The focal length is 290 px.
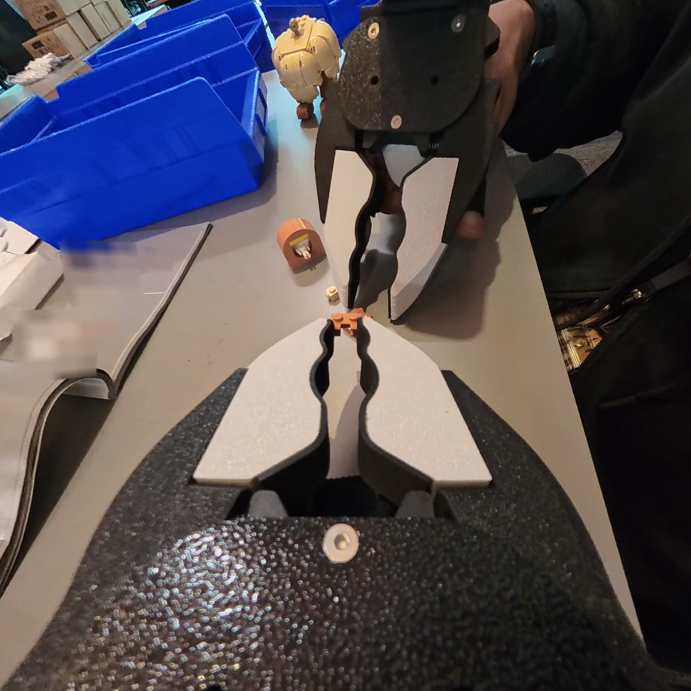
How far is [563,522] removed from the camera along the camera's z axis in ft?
0.182

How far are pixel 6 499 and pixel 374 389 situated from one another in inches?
9.57

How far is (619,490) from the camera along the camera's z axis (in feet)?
0.625

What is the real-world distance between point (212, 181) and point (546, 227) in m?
0.334

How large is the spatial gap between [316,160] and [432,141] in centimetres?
6.6

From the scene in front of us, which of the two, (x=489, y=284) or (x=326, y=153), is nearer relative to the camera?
(x=326, y=153)

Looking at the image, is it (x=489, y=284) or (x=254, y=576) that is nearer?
(x=254, y=576)

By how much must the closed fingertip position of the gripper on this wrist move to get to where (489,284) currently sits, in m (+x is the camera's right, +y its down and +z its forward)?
(0.096, -0.029, 0.050)

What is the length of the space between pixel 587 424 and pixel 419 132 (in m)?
0.209

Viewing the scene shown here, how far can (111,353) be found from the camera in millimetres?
238

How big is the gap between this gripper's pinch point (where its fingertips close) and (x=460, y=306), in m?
0.090

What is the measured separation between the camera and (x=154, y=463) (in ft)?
0.215

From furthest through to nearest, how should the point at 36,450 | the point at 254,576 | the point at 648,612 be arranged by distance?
the point at 648,612, the point at 36,450, the point at 254,576

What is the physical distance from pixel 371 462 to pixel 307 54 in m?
0.429

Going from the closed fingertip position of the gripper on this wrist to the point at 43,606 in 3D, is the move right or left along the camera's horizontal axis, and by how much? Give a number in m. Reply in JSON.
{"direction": "left", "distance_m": 0.162}

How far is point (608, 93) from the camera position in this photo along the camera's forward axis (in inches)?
9.27

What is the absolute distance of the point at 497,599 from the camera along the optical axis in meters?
0.043

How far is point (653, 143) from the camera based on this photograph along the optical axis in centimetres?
17.9

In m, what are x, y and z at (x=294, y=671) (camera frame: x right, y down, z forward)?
(-0.007, 0.041, 0.037)

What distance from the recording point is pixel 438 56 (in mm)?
135

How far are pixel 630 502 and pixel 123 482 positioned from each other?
324 mm

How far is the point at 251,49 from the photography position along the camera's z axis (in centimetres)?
56.0

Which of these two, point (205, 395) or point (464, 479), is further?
point (205, 395)

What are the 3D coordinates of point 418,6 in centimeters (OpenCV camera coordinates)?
(3.3, -15.6, 13.3)

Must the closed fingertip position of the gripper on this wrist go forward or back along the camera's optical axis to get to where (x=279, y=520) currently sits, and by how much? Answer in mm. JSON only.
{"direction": "back", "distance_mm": 91}

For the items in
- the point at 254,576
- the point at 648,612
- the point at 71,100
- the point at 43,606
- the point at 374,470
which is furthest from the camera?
the point at 71,100

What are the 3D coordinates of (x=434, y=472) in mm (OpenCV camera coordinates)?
(20, 28, 64)
